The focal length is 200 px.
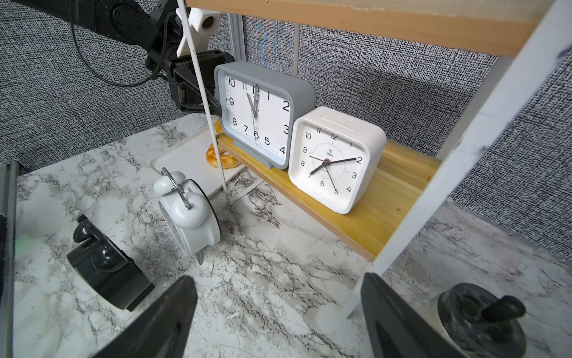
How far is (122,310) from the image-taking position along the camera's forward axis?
0.30 meters

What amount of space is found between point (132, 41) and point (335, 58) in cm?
47.7

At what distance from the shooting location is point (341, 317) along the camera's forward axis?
0.985ft

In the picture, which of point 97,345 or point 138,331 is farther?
point 97,345

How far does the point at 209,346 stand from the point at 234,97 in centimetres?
32.8

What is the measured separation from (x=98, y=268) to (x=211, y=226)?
13.8cm

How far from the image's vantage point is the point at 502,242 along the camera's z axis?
15.13 inches

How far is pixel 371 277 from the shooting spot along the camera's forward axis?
0.09 m

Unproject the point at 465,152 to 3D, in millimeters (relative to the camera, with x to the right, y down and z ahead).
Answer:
(96, -10, 103)

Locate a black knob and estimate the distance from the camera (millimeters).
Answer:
(505, 309), 182 millimeters

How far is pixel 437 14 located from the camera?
0.09m

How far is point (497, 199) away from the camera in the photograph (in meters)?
0.42

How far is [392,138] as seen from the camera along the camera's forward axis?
53.7cm

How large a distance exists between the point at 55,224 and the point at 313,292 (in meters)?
0.53

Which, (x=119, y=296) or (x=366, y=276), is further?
(x=119, y=296)

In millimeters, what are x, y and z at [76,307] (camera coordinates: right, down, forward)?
(-312, 192, 308)

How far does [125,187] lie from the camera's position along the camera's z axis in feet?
1.59

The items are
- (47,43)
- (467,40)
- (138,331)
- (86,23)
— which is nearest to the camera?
(138,331)
